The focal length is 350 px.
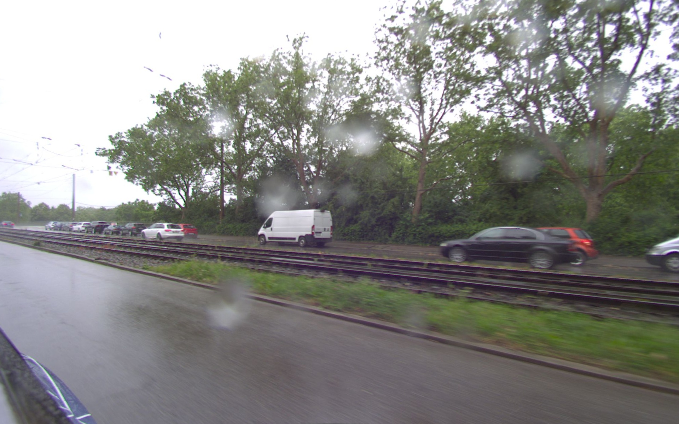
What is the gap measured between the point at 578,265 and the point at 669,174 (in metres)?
22.5

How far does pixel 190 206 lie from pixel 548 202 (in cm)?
4284

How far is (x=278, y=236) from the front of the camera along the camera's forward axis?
24.7 metres

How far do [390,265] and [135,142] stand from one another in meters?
42.7

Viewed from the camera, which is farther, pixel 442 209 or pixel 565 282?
pixel 442 209

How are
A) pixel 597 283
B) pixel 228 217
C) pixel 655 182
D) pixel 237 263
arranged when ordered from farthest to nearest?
1. pixel 228 217
2. pixel 655 182
3. pixel 237 263
4. pixel 597 283

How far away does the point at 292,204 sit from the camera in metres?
31.0

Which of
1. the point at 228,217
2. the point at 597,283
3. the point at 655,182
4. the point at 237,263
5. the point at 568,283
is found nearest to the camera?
the point at 568,283

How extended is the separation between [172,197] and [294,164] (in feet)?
74.3

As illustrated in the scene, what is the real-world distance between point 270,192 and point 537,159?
2141cm

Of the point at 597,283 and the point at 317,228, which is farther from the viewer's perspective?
the point at 317,228

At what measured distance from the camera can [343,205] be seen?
1222 inches

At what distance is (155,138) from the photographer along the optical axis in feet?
161

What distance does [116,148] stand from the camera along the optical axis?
43.1 metres

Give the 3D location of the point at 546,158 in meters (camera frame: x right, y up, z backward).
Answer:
(14.37, 3.41, -23.84)

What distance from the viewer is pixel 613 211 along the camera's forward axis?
22.6 m

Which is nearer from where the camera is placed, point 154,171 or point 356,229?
point 356,229

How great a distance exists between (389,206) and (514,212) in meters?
8.44

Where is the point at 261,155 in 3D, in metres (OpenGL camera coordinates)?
(-8.05, 5.93, -39.10)

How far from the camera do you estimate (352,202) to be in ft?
93.4

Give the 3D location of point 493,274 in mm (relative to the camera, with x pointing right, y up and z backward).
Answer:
(3795, -1467, -8430)

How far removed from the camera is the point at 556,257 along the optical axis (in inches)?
451

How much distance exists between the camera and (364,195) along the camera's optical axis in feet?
96.3
